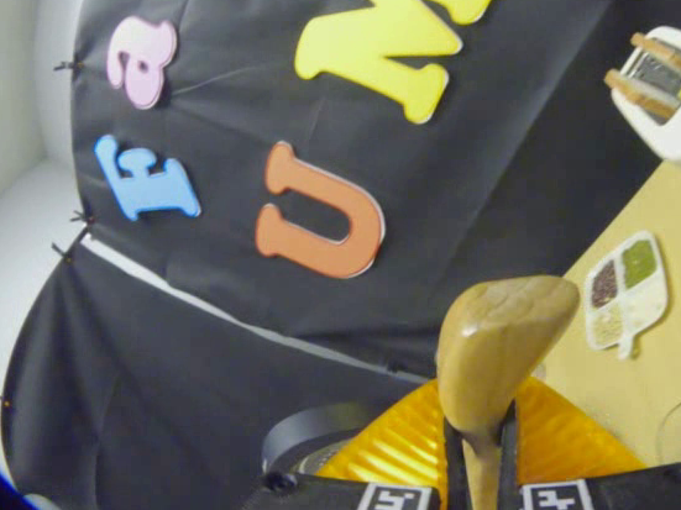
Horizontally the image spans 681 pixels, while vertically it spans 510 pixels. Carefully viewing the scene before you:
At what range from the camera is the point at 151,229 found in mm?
966

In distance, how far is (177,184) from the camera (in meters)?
0.893

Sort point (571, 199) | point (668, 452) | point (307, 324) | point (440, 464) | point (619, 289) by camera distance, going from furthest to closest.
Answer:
point (307, 324) > point (571, 199) > point (619, 289) > point (668, 452) > point (440, 464)

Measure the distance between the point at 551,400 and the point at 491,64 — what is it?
1.969 feet

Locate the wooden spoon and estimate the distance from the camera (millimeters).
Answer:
[498,345], 87 millimeters

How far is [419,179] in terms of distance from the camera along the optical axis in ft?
2.316

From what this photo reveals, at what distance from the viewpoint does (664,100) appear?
24.4 centimetres

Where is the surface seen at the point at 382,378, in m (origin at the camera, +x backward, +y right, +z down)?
(-0.954, 0.087, 0.351)

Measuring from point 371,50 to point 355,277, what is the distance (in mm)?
527

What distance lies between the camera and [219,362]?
1.076 meters

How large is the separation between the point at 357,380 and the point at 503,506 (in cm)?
95.4

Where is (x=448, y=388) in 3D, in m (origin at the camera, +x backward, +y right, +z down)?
(-0.102, 0.027, 0.042)

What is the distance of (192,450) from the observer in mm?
1170

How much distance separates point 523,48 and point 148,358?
1.339 meters

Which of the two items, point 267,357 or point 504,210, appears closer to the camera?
point 504,210

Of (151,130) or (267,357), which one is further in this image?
(267,357)

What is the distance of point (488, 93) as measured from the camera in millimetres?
558

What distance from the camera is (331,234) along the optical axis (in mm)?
838
